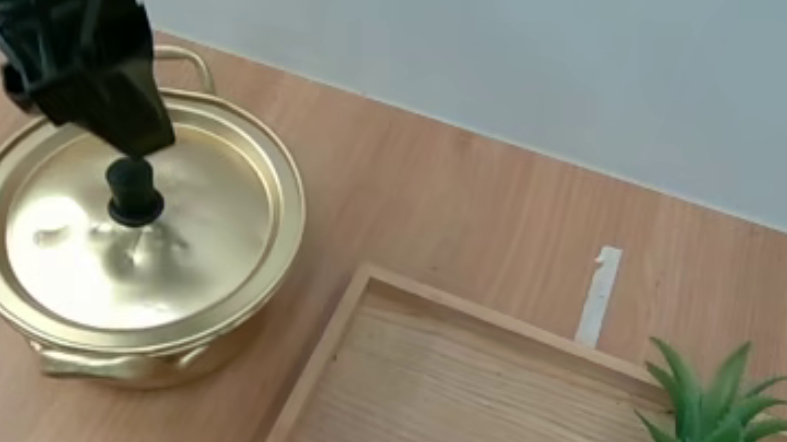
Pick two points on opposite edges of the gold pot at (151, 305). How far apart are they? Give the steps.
True span ≈ 16.5 cm
Edges: (17, 328), (269, 132)
Span in the image = √((269 − 17)² + (328 − 132)²) = 319 px
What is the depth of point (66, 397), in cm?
44.8
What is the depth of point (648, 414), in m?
0.44
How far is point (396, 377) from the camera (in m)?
0.45
